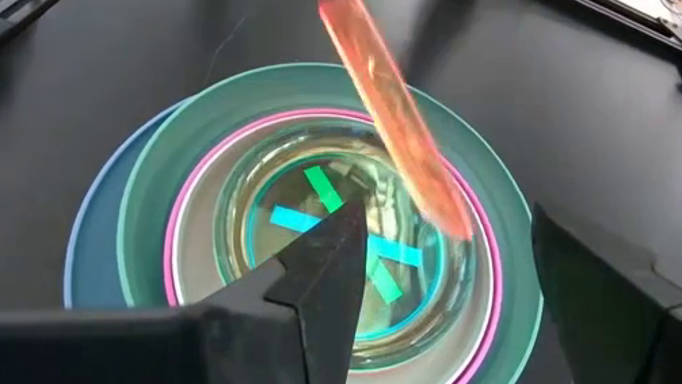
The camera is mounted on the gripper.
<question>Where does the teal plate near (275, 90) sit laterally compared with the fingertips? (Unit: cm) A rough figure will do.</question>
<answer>About 10 cm left, I think.</answer>
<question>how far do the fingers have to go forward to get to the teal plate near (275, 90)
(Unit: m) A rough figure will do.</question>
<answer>0.20 m in the pointing direction.</answer>
